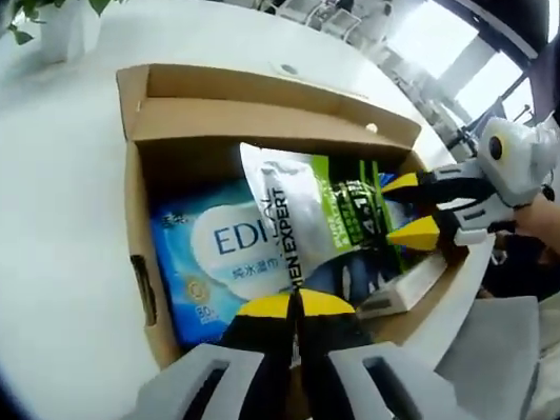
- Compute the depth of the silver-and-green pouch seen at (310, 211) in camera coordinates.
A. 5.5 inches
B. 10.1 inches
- A. 5.5 inches
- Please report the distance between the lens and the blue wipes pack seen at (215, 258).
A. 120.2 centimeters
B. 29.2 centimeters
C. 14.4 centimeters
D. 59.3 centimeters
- C. 14.4 centimeters
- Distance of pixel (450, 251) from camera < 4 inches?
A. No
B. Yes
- A. No
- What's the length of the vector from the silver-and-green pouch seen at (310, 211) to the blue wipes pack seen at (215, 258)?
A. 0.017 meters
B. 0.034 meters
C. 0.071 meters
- C. 0.071 meters
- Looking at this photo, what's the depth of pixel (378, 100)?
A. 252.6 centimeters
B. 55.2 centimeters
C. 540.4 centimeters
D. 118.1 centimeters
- B. 55.2 centimeters
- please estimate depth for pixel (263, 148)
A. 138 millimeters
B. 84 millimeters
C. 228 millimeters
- A. 138 millimeters
